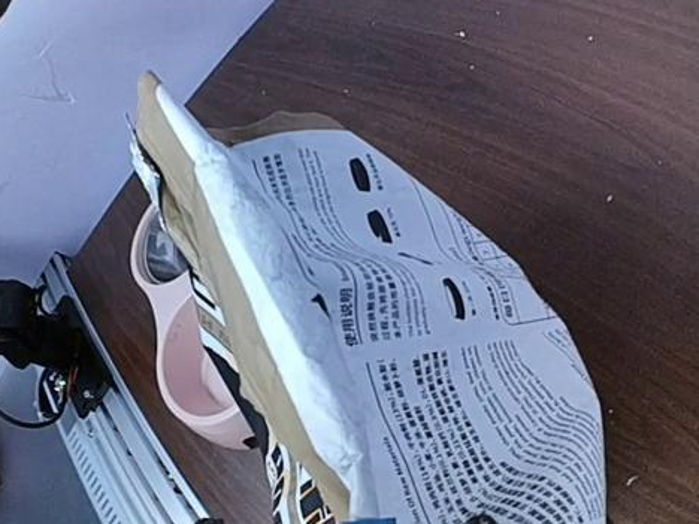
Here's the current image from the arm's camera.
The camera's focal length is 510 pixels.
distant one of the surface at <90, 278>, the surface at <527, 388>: surface at <90, 278>
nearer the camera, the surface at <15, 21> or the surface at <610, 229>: surface at <610, 229>
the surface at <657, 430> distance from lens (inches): 10.8
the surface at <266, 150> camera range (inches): 8.9
